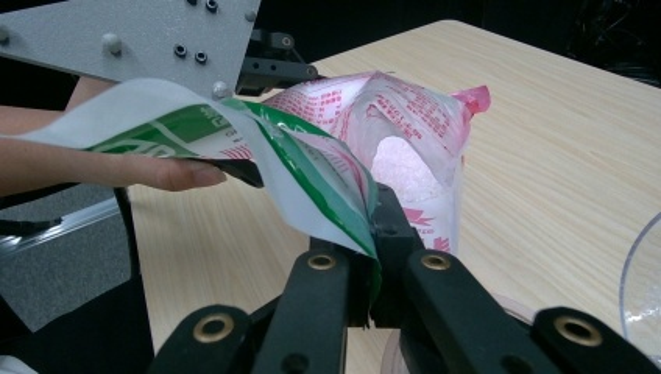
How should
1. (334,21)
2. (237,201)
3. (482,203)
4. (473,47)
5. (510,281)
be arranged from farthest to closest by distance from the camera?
(334,21), (473,47), (237,201), (482,203), (510,281)

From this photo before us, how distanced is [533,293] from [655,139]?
24.5 centimetres

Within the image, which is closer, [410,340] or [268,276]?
[410,340]

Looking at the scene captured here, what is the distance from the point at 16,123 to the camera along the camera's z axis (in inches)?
8.48

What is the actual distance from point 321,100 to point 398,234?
11.2 centimetres

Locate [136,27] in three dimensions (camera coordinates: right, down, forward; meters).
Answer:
(-0.064, -0.054, 0.112)

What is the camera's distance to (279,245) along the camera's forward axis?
296 mm

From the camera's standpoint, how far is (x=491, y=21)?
1.425m

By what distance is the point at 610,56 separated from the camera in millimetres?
1548

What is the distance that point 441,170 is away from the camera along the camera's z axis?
6.19 inches

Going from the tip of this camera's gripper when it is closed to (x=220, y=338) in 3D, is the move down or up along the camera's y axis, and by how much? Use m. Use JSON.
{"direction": "down", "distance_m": 0.017}

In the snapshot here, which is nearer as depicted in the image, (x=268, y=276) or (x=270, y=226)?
(x=268, y=276)

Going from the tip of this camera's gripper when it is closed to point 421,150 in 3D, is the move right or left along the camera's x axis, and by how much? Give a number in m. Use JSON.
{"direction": "right", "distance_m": 0.033}

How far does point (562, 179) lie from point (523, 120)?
0.323 ft

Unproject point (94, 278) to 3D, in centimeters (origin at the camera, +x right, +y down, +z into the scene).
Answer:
(-74.2, 28.5, 106.0)

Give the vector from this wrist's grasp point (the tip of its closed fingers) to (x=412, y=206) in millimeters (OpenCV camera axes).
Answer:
(29, 0, 43)

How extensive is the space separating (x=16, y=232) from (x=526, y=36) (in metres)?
2.107

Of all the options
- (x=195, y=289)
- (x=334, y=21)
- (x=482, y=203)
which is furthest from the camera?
(x=334, y=21)

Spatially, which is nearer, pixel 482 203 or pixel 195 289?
pixel 195 289

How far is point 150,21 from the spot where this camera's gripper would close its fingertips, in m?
0.095

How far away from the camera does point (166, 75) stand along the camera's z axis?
11.6cm

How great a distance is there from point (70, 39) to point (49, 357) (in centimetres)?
33.8

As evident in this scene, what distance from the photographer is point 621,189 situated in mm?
301

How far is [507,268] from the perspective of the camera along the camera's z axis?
258mm

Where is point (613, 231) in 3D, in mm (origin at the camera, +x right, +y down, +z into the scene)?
(230, 35, 272)

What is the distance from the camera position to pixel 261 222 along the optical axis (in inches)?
12.50

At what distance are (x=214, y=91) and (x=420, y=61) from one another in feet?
1.511
